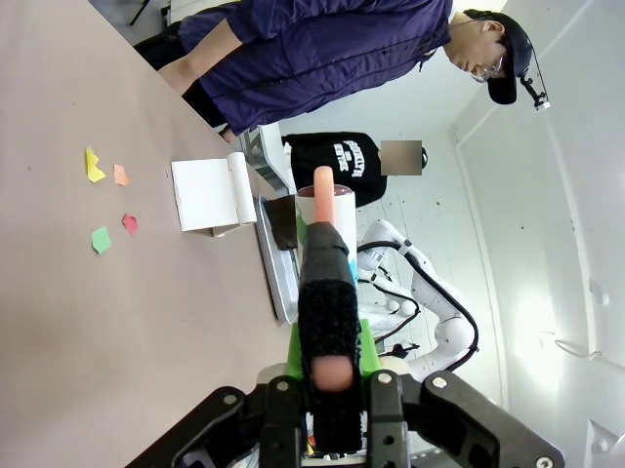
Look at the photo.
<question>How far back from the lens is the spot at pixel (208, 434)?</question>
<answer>Maybe 8 centimetres.</answer>
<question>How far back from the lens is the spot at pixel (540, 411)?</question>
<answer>Maybe 272 centimetres.</answer>
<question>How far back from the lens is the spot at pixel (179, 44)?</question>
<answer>Maybe 63 centimetres.</answer>
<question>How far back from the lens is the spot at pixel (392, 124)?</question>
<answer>Maybe 379 centimetres.</answer>
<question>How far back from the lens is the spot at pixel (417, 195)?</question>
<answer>Maybe 417 centimetres.</answer>
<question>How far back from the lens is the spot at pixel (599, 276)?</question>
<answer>Maybe 180 centimetres.</answer>
